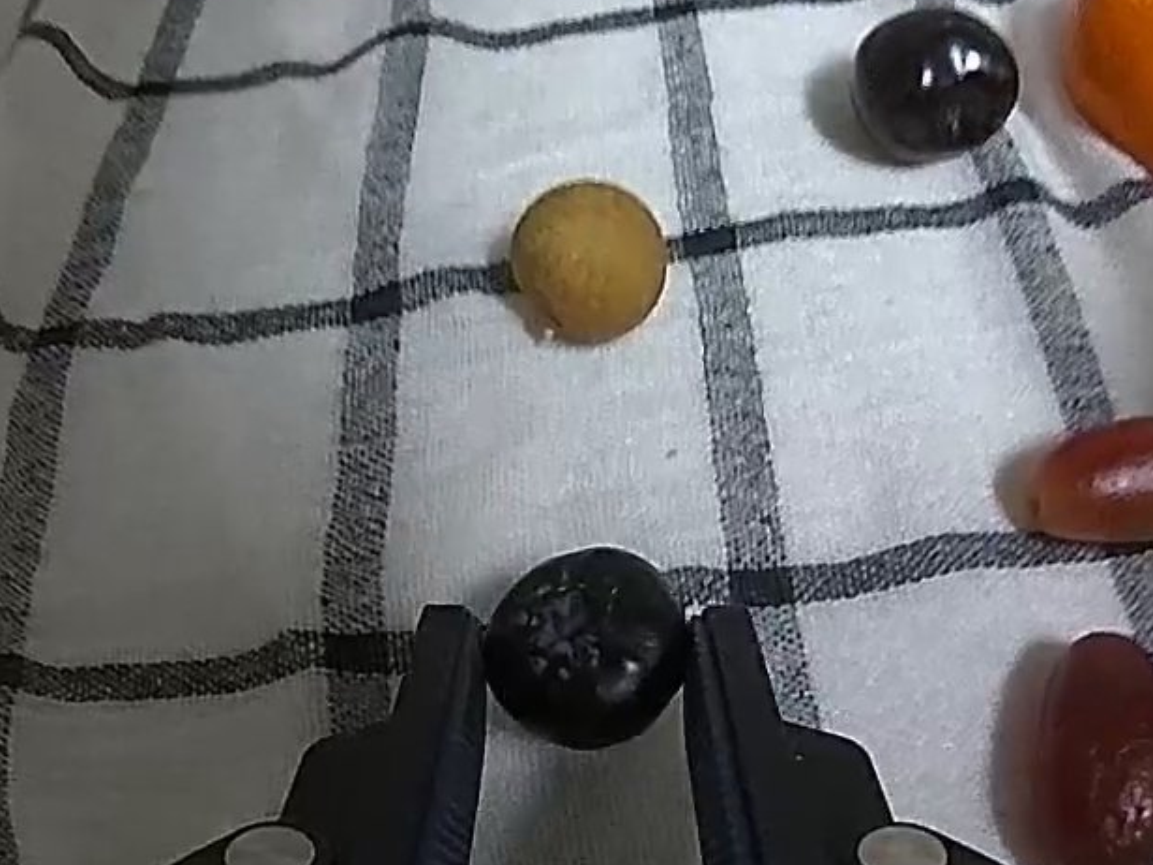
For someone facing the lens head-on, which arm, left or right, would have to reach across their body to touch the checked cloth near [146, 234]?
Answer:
left
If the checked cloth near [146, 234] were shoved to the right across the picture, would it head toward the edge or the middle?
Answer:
the middle
